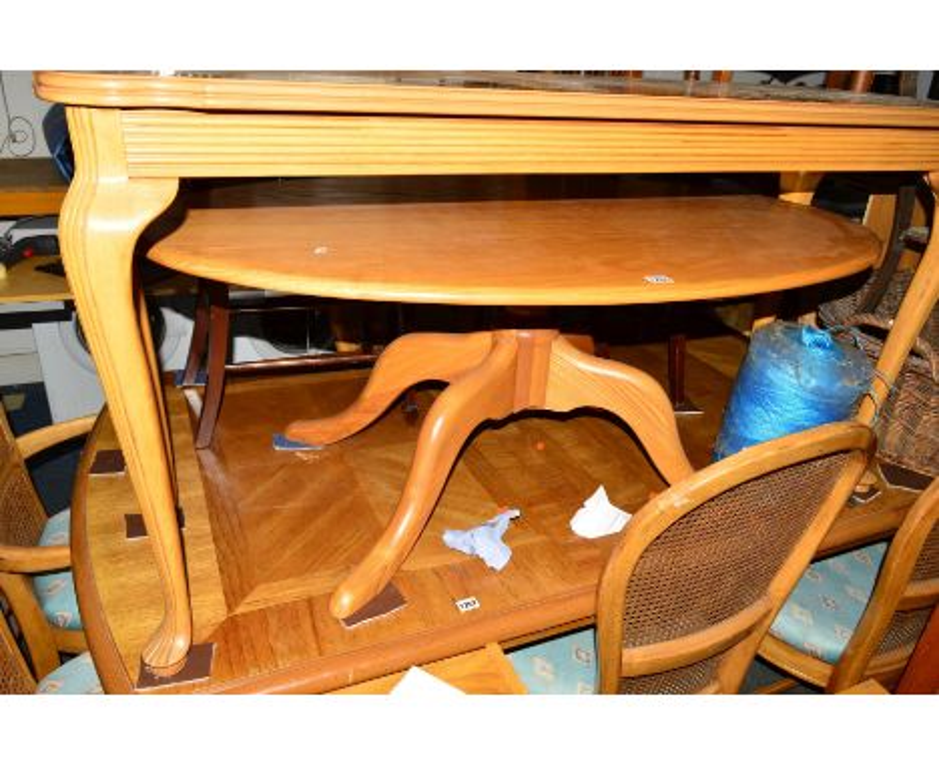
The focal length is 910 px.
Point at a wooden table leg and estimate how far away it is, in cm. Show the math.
Position in the image: (125, 346)
Edges: (85, 109), (177, 667)
Size in the image = √((177 − 85)² + (667 − 109)²) = 566 px
Real size ≈ 63.0 cm
Depth = focal length × real size / size in the image = 910 × 63.0 / 566 = 101.3 cm
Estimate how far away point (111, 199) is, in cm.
97.0
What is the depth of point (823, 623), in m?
1.535
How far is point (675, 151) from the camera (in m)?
1.170
